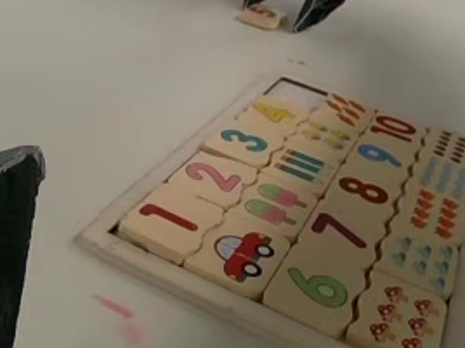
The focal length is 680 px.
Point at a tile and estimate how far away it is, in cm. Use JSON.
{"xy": [169, 224], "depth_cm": 24.0}
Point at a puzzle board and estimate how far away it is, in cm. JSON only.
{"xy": [316, 217], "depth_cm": 26.3}
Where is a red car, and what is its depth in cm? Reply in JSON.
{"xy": [242, 251], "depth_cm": 23.6}
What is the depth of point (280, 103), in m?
0.36
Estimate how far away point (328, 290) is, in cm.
22.7
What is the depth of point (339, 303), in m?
0.22
